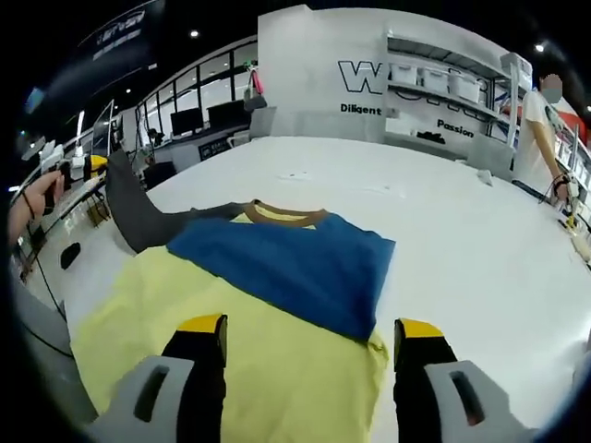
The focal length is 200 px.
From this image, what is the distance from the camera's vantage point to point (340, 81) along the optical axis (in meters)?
1.939

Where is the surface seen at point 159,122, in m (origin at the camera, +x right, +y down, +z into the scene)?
(-4.074, -3.003, 3.580)

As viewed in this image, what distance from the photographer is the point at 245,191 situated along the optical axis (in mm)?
405

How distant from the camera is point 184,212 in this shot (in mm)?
332

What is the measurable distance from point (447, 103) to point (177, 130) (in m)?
3.597

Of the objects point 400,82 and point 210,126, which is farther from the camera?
point 210,126

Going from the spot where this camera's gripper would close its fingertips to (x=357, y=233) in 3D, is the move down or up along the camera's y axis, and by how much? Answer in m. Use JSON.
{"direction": "up", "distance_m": 0.052}

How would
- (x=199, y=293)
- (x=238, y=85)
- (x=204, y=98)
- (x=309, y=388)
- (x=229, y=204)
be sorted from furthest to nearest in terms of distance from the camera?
(x=204, y=98)
(x=238, y=85)
(x=229, y=204)
(x=199, y=293)
(x=309, y=388)

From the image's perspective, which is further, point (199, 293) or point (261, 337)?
point (199, 293)

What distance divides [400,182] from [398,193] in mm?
76

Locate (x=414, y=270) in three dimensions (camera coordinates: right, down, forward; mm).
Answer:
(131, 49, 210)

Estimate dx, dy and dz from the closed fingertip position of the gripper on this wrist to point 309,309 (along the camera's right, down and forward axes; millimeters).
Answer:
(-8, 19, 47)

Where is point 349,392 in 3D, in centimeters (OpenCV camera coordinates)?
(3.3, 12.5, 10.9)

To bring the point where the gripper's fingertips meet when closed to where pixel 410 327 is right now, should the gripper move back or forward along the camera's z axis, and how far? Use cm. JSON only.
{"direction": "back", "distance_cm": 4.3}

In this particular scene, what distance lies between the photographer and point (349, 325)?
15.6 centimetres

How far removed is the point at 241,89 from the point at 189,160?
2.003 meters

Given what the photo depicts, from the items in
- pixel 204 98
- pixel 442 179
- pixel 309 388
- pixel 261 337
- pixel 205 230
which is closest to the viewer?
pixel 309 388

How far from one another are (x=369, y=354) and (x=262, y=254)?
0.537 ft

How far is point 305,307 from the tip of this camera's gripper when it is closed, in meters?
0.053

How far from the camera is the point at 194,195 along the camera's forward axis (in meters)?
0.414

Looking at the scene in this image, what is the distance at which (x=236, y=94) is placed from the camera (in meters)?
2.837

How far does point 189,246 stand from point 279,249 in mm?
132

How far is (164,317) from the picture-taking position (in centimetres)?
15.3

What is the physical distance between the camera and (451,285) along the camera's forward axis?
0.601 ft

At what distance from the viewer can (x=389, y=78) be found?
1.368 m

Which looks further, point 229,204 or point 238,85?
point 238,85

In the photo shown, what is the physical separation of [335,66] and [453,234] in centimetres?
263.4
